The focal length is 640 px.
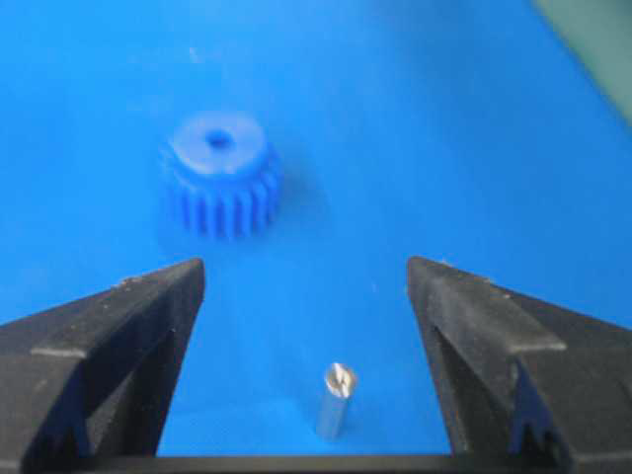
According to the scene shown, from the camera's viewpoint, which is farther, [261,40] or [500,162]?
[261,40]

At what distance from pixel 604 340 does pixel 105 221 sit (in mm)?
293

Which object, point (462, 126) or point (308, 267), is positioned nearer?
point (308, 267)

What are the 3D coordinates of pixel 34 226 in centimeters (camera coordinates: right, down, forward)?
(-14.6, -1.0, 33.7)

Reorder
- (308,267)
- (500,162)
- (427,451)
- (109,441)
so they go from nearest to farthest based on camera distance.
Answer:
(109,441), (427,451), (308,267), (500,162)

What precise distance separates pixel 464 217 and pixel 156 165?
18.0 cm

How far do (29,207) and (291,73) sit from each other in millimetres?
198

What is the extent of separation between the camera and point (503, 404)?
0.102 meters

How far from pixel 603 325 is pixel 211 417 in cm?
20.4

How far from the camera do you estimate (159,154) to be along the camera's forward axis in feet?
1.251

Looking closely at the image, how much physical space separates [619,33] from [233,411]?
1.267 feet

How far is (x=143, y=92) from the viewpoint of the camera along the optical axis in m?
0.420

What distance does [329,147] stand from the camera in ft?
1.300

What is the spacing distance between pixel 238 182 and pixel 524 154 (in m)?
0.194

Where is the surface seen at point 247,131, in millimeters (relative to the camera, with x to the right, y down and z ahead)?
(-34, -60, 336)

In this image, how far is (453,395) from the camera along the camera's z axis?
4.96 inches

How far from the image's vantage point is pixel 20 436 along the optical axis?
7.3cm

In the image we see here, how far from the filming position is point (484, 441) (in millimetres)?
116

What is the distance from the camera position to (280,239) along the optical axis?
1.125ft

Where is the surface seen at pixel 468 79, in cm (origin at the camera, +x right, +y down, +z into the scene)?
(11.1, -11.8, 45.6)

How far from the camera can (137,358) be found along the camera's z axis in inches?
4.51

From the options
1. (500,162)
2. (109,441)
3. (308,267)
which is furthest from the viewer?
(500,162)

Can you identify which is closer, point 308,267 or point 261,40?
point 308,267
